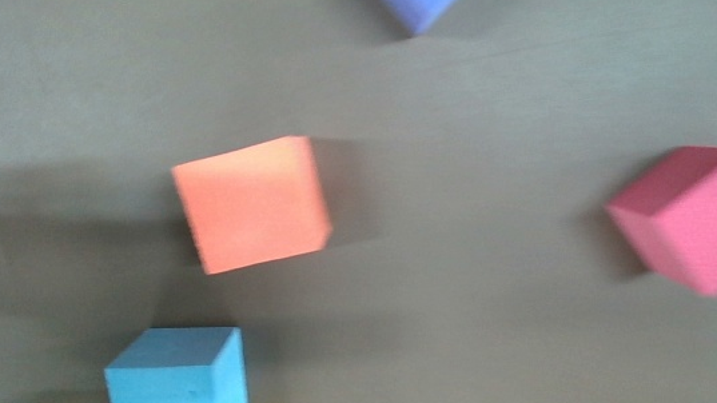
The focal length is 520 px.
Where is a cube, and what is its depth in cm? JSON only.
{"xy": [706, 216], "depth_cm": 28.1}
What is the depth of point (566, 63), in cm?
31.3
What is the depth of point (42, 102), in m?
0.30
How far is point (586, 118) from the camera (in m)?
0.32
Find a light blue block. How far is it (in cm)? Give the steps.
Position in the image: (178, 395)
Edges: (109, 396), (245, 389)
Span in the image = √((245 − 109)² + (396 − 389)²) = 136 px
True span ≈ 8.2 cm
Distance = focal length × true span ÷ span in the image = 520 × 8.2 ÷ 136 = 31.4 cm
